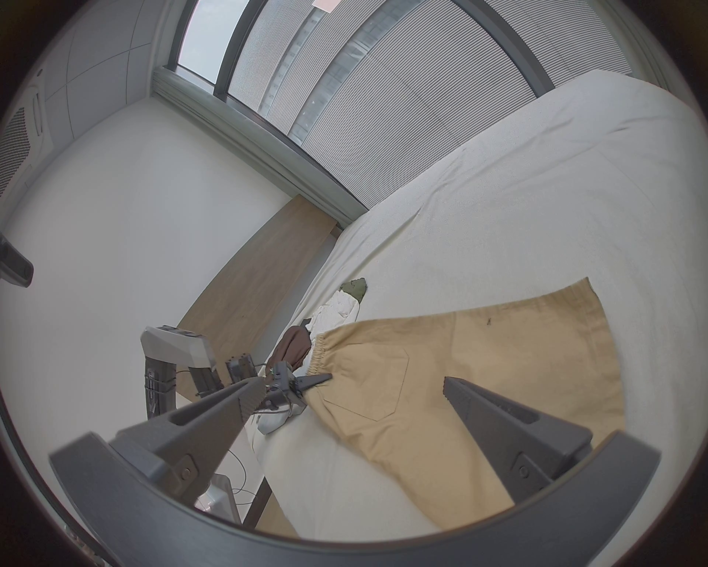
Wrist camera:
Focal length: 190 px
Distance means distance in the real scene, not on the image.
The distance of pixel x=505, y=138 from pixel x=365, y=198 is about 1.03 m.
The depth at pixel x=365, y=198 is 1.37 m.
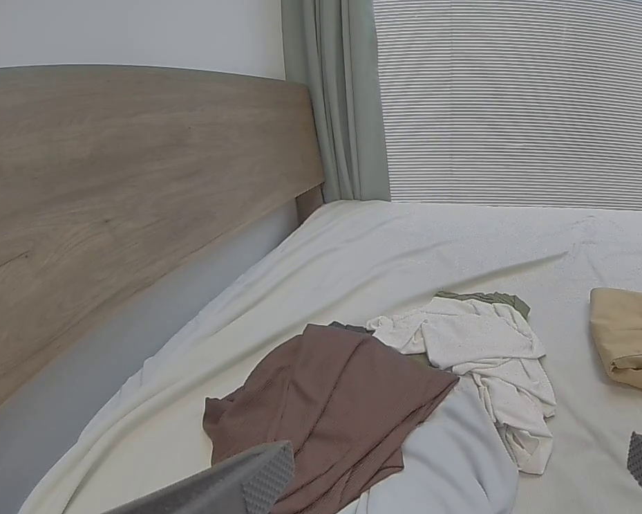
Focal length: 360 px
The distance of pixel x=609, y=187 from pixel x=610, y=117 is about 0.31 m.
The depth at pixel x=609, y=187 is 1.18 m.
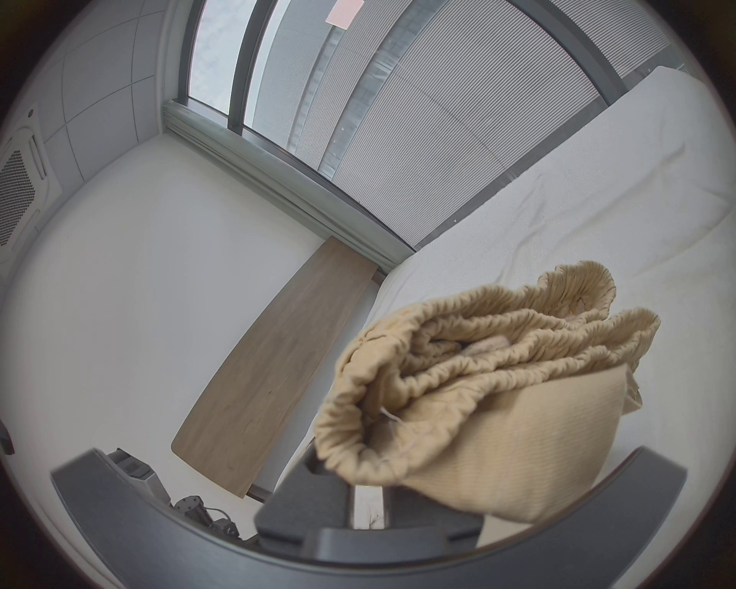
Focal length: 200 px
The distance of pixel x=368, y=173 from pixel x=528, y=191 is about 0.82 m.
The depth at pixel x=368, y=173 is 1.02 m.
